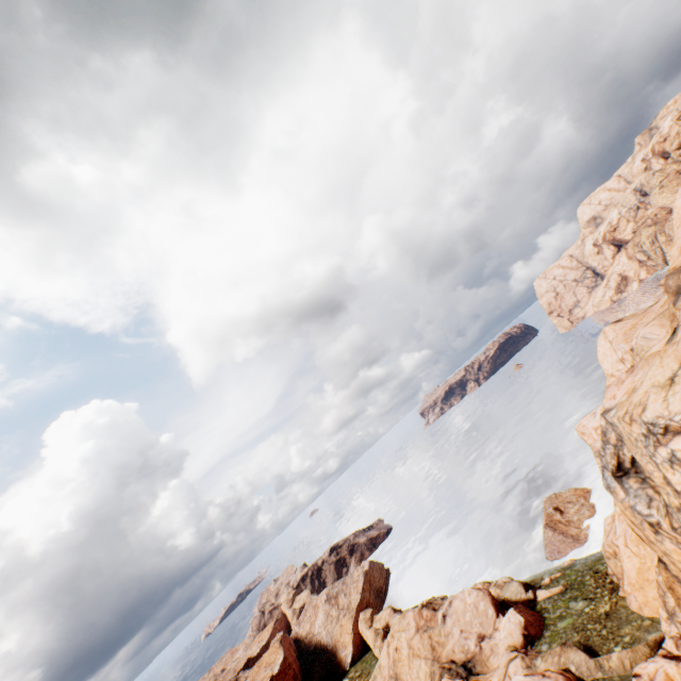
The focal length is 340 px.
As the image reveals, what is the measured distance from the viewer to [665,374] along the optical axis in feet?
55.7

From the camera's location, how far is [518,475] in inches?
3088

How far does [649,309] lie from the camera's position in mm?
40062

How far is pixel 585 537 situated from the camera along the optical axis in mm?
47656

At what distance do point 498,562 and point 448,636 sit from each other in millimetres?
22648

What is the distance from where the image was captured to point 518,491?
72438 millimetres

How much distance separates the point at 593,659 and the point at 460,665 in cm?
1519

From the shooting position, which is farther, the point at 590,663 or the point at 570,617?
the point at 570,617

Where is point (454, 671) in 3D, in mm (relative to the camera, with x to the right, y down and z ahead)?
(11884, 34435, 35375)

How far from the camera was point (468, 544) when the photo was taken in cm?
6988

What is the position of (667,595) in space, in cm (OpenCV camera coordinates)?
(2299, 1790, 2392)

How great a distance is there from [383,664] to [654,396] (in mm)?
47853

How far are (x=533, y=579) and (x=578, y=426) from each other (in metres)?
33.3

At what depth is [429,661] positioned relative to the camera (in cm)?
3875

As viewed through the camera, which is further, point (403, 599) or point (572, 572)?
point (403, 599)

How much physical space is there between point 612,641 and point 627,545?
765cm

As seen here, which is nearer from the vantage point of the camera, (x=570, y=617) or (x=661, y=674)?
(x=661, y=674)

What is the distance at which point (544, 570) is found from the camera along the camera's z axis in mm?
48406

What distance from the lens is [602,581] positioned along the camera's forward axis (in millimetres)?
36625

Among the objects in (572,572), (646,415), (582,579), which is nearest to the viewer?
(646,415)

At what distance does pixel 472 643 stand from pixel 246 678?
57181 mm

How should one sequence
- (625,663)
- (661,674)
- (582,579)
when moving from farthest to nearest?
(582,579)
(625,663)
(661,674)

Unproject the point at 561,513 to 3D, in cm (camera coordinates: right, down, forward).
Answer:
(3506, 2745, 5406)
